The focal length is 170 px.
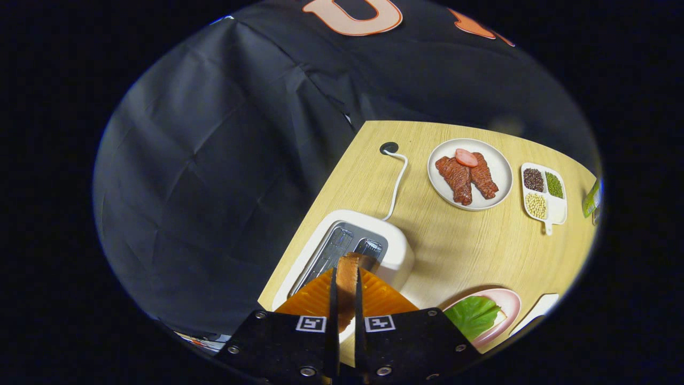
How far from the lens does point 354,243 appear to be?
8.06 inches

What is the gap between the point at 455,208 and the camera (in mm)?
320

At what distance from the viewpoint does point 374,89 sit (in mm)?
646

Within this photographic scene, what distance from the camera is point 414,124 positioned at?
51.1 centimetres

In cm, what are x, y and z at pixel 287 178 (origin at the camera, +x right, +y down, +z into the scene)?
(-29.8, -12.2, 83.1)

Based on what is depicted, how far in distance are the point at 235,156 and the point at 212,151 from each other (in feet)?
0.350

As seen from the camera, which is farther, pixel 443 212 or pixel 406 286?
pixel 443 212

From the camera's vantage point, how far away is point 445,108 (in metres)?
0.512

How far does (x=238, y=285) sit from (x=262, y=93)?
106.5 cm

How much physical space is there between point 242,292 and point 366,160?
36.72 inches

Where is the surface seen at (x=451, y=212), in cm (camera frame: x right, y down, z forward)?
(21.9, 2.9, 32.1)

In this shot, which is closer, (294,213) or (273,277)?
(273,277)

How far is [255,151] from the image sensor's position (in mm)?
670

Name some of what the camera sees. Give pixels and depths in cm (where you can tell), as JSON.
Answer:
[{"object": "toaster", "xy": [396, 251], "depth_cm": 17.3}, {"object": "leafy greens", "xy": [472, 315]}, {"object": "bread slice", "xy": [348, 278], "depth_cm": 12.5}, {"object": "pink plate", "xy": [508, 305]}]

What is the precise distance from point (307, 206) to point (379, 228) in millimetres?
809

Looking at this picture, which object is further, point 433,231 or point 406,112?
point 406,112

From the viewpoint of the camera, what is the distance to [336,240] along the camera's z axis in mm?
220

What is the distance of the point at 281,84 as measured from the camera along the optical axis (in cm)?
60.7
